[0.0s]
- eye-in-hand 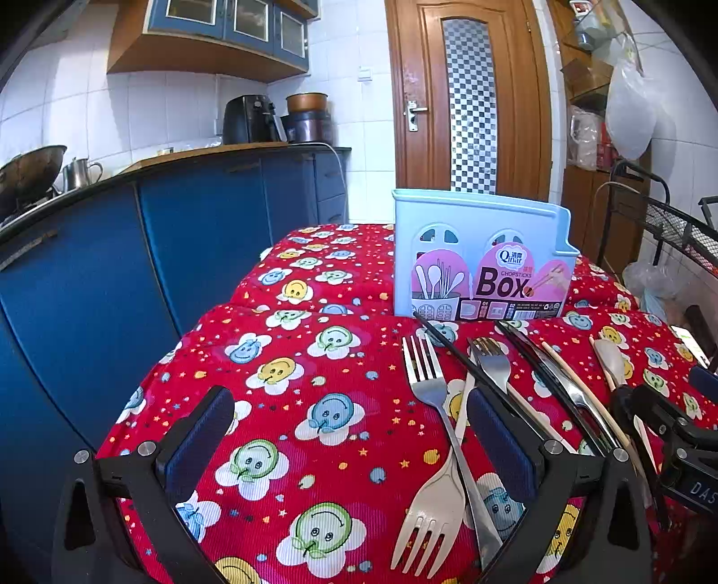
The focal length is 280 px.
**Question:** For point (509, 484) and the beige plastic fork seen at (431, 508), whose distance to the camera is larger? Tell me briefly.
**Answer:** The beige plastic fork seen at (431, 508) lies farther out.

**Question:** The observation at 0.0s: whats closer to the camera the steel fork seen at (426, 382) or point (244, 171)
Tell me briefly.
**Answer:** I'd say the steel fork seen at (426, 382).

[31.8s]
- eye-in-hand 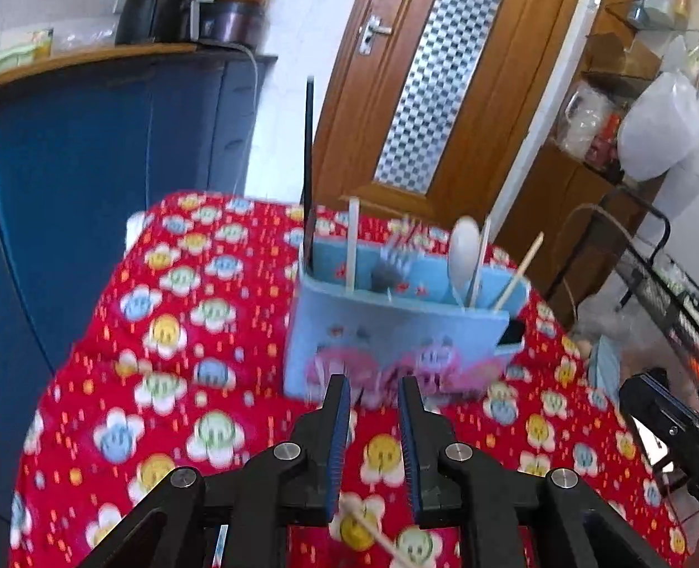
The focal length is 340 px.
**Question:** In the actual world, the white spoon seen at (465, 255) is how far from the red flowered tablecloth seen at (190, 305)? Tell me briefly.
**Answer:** Best guess: 24.4 centimetres.

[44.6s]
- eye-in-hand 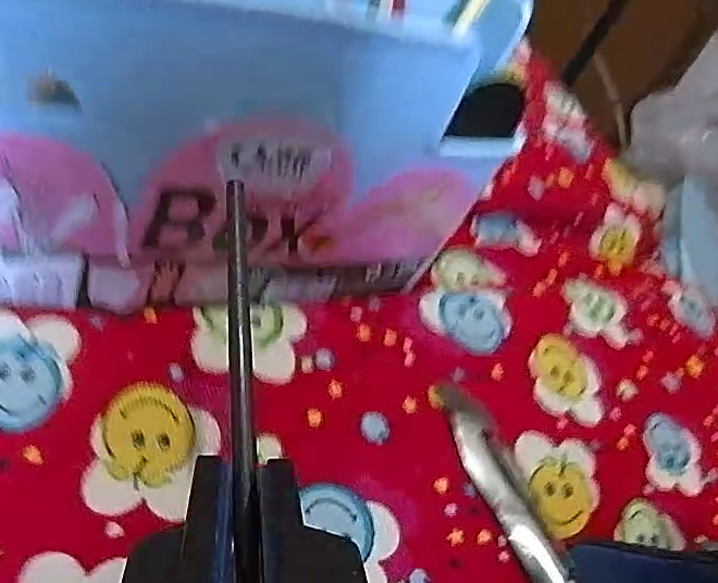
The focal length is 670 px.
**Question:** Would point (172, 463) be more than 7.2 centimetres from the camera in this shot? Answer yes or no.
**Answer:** Yes.

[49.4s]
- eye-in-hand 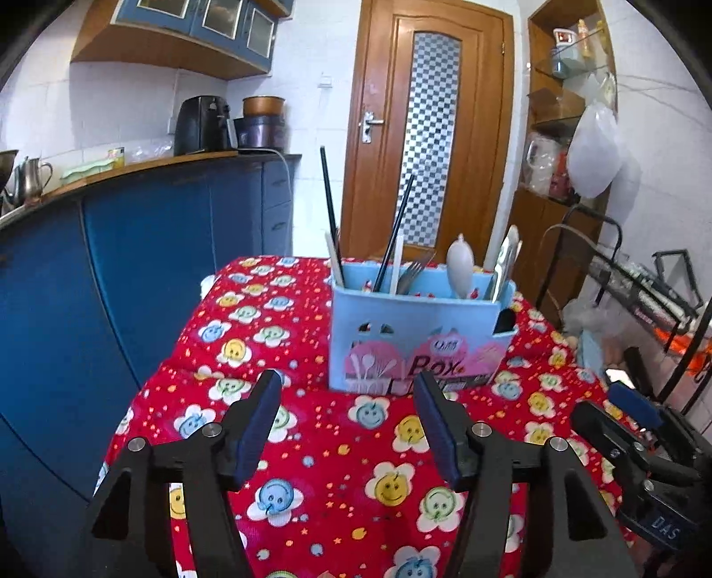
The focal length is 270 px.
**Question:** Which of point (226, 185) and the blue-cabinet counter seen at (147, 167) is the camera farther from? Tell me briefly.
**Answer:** Point (226, 185) sits farther back.

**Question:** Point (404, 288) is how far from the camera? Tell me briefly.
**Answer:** Roughly 25.7 centimetres.

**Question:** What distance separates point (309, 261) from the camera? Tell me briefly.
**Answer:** It's 51.4 centimetres away.

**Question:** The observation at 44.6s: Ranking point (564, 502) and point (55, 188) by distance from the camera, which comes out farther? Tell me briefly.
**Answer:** I think point (564, 502).

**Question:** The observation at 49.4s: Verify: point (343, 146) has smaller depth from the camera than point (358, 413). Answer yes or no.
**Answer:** No.

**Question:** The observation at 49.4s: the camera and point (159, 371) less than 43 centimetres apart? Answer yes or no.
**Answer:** Yes.

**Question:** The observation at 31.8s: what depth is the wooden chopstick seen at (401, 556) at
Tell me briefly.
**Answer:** 16.6 centimetres from the camera.

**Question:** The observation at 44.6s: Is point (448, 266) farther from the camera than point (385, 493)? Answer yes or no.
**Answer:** Yes.

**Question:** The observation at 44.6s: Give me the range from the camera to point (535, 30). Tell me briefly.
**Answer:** Estimated at 101.0 centimetres.

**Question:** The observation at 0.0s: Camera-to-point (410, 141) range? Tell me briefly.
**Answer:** Close to 125.1 centimetres.

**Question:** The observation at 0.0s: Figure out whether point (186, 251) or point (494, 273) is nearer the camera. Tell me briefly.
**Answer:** That would be point (494, 273).

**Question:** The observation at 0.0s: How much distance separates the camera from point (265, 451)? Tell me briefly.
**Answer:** Around 13.4 centimetres.

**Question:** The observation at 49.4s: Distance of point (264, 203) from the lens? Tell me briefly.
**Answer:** 115.5 centimetres or so.

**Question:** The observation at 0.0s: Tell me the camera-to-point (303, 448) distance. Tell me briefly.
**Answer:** It's about 13.7 centimetres away.

